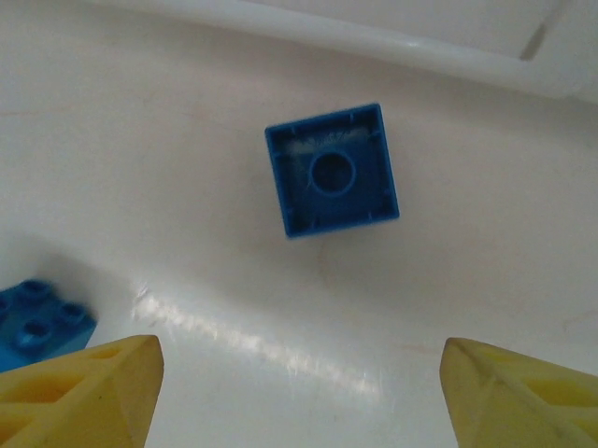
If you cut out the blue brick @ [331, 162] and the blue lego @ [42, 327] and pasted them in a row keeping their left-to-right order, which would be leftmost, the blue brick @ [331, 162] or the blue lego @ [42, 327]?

The blue lego

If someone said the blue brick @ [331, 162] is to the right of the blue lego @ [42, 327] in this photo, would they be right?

Yes

